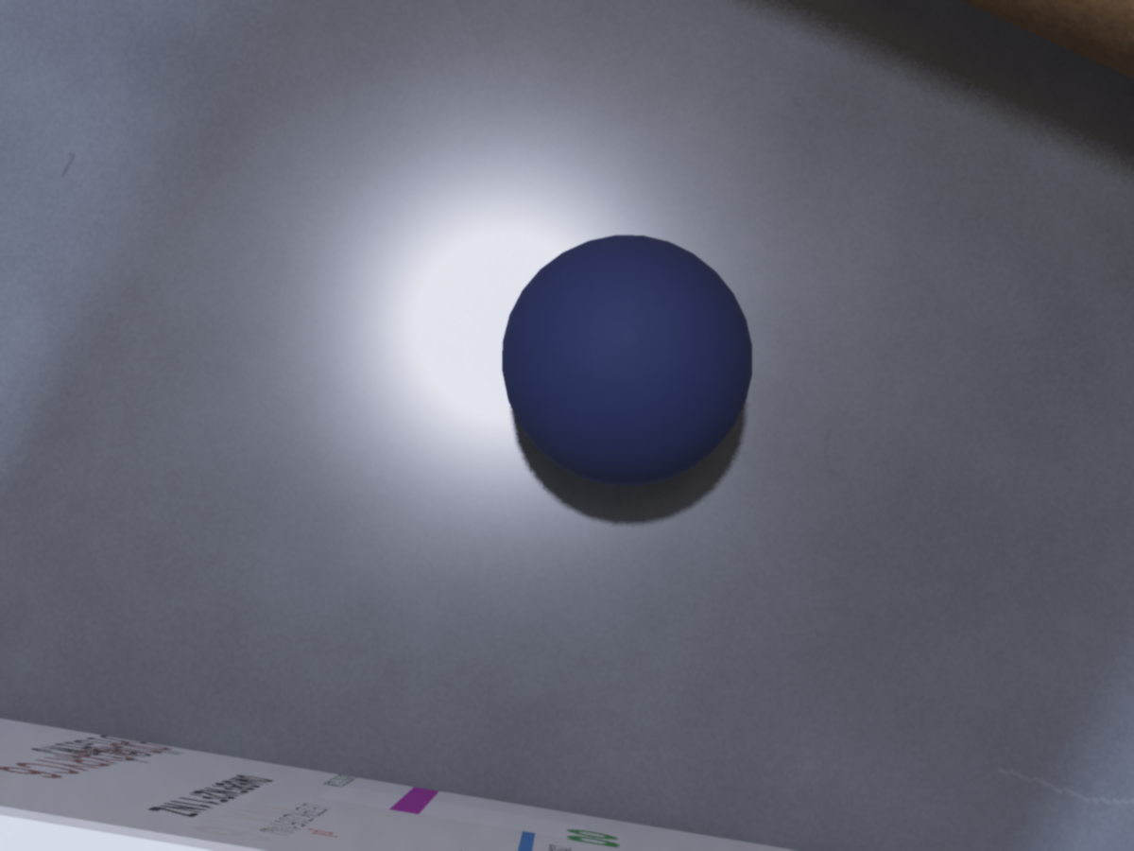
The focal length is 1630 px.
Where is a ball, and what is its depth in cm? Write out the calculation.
Pixel: (627, 360)
Edges: (627, 235), (627, 485)
Size in the image = 485 − 235 = 250 px
Physical size ≈ 3.8 cm
Depth = focal length × physical size / size in the image = 1630 × 3.8 / 250 = 24.8 cm
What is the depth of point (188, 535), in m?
0.276
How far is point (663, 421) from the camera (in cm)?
24.3
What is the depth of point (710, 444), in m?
0.252
